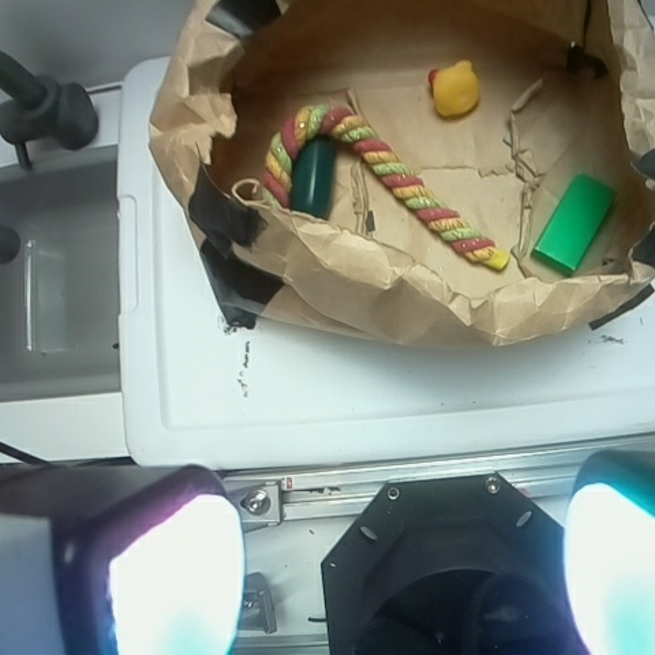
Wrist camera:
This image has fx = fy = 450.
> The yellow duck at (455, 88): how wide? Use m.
~0.032m
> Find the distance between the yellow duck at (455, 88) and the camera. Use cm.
~28.3cm
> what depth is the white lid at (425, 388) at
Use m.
~0.290m
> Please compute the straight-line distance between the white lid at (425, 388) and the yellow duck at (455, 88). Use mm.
~194mm
